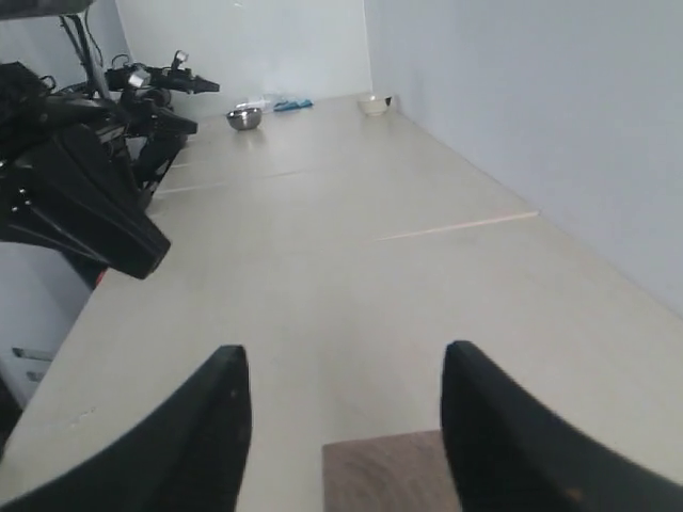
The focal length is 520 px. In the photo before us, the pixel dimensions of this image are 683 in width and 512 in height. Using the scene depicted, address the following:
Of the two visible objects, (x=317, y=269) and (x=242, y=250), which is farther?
(x=242, y=250)

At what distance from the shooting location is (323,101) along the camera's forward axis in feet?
6.406

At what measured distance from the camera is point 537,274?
66.4 cm

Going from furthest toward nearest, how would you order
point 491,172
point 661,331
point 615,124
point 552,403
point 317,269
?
point 491,172
point 317,269
point 615,124
point 661,331
point 552,403

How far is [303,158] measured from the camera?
4.272 feet

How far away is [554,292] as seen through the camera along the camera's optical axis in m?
0.623

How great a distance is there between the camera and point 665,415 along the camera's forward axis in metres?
0.441

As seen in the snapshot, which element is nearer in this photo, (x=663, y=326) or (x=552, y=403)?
(x=552, y=403)

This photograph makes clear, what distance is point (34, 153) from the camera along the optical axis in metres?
0.245

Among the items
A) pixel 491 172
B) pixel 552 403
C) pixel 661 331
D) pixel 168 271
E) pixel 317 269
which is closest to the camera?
pixel 552 403

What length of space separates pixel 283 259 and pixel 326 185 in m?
0.327

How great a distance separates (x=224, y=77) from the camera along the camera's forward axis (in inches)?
75.47

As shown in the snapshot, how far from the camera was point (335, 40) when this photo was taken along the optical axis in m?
1.877

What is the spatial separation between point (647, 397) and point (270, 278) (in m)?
0.476

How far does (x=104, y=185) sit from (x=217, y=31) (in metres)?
1.749

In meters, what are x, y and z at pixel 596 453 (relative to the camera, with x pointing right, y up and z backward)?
(0.036, -0.031, -0.074)

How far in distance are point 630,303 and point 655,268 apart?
0.046 meters

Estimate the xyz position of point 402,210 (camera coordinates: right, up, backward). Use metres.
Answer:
(0.109, 0.043, -0.911)

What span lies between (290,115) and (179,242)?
98.4cm

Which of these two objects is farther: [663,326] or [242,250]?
[242,250]

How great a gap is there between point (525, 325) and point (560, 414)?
13.0 centimetres

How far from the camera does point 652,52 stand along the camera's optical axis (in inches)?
20.66

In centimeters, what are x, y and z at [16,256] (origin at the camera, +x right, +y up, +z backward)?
(-77.5, -5.1, -127.3)
